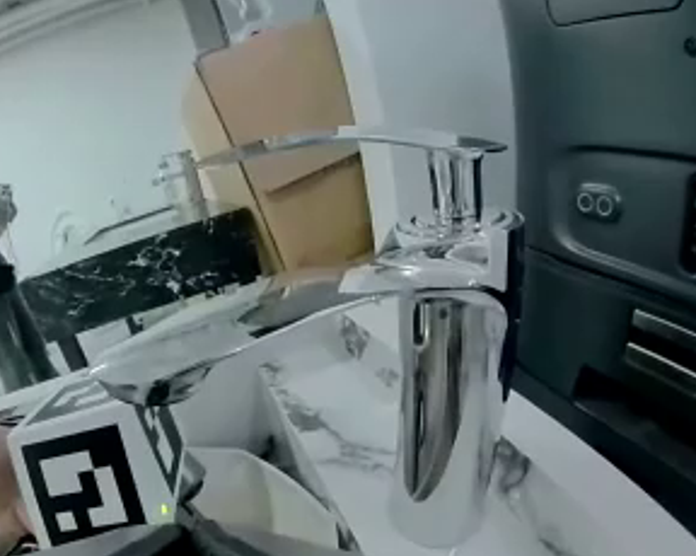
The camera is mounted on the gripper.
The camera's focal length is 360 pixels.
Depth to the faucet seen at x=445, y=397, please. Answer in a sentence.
In this image, the depth of the faucet seen at x=445, y=397 is roughly 14.3 centimetres.
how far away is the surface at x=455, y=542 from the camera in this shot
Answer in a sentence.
The camera is separated from the surface at x=455, y=542 by 16.4 centimetres.
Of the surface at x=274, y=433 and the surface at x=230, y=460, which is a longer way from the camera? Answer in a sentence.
When the surface at x=274, y=433 and the surface at x=230, y=460 are compared by camera distance, the farther is the surface at x=274, y=433.
